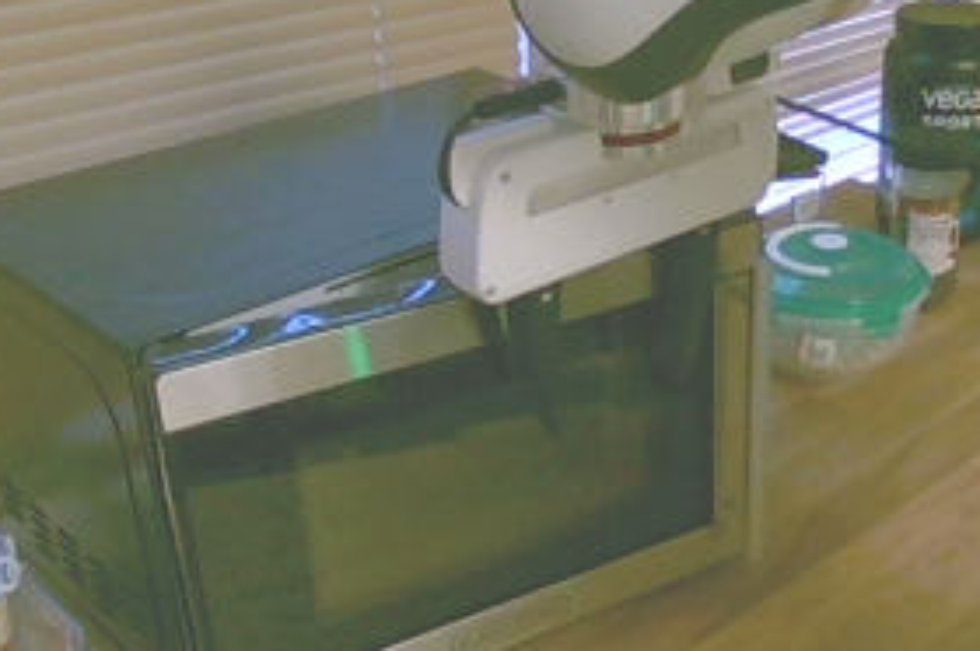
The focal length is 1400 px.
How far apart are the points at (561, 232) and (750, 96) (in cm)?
12.6
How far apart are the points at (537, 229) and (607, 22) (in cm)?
17.7
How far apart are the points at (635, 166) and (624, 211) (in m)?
0.02
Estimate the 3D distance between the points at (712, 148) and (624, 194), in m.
0.06
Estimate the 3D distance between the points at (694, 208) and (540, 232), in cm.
10.2
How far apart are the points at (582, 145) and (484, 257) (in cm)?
7.1
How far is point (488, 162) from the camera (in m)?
0.63
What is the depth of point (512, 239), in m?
0.66
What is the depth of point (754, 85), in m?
0.71
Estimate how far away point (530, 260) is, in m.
0.67
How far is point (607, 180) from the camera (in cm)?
68.6
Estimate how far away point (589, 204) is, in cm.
68.0
